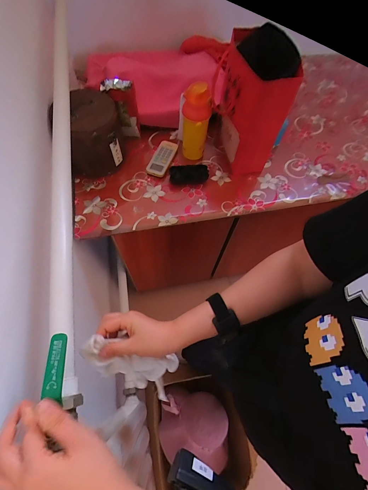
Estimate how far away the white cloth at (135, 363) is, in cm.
37.9
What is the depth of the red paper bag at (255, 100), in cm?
65.2
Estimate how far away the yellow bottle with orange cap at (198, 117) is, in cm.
67.3
